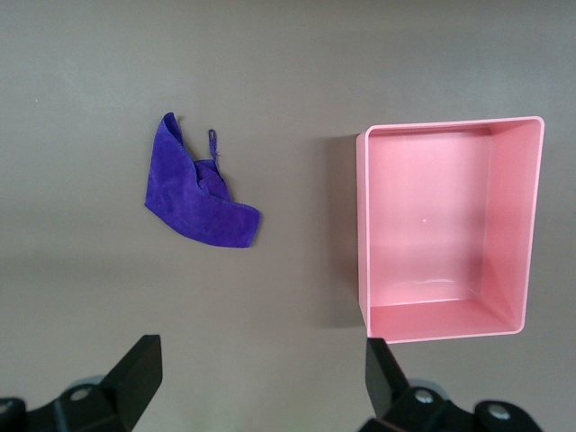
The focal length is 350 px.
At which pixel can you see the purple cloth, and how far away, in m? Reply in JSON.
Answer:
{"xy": [197, 197], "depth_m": 0.541}

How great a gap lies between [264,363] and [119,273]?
30.2cm

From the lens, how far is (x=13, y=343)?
0.613 m

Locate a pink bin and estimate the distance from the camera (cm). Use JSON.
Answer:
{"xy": [362, 225], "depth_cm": 53.2}

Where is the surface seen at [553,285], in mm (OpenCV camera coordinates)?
(472, 123, 620)

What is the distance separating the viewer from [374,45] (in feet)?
1.717

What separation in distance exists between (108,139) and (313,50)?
1.133ft

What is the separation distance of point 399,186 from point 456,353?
0.340 meters

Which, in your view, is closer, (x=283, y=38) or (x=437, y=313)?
(x=283, y=38)

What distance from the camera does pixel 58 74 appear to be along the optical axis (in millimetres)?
519

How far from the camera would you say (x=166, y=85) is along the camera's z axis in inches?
20.78

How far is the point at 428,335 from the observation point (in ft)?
1.728

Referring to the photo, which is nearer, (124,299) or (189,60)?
(189,60)

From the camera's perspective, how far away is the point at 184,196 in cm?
54.5

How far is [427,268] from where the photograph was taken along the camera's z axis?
603 millimetres

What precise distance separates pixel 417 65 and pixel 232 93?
0.940ft

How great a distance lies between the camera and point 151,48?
1.690 ft

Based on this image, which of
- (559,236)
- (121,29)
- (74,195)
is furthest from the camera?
(559,236)

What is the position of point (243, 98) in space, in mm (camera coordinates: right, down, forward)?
(-72, -183, 535)
